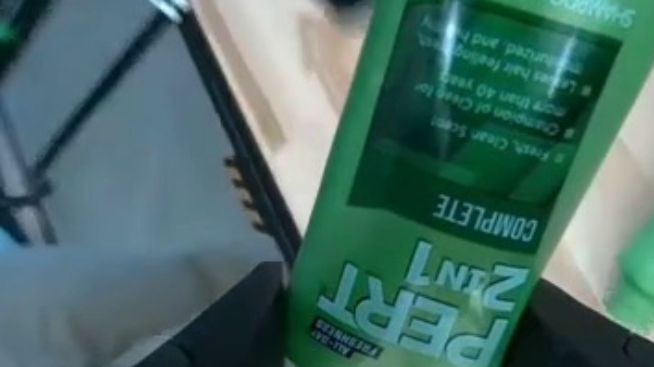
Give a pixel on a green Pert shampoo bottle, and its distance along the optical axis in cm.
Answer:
[497, 123], 7.1 cm

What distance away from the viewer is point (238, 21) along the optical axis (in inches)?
15.78

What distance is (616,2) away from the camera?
66 mm

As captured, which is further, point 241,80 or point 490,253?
point 241,80

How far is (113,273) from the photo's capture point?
919 millimetres

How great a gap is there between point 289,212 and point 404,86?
1.024ft

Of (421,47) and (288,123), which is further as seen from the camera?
(288,123)

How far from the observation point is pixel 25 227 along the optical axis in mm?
2400

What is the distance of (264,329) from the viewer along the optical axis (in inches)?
3.15

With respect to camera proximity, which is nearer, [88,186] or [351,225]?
[351,225]

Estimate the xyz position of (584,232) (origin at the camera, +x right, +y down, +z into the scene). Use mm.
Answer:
(120, 23, 277)

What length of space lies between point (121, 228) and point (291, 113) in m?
1.824

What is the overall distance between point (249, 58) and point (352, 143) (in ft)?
1.087

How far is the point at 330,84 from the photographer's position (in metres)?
0.358

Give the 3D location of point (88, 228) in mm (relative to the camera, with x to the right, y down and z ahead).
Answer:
(-864, 165, 2185)

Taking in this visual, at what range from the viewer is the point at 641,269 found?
240 millimetres

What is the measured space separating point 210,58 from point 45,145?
211.5 cm

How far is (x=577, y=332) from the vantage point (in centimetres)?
7.4
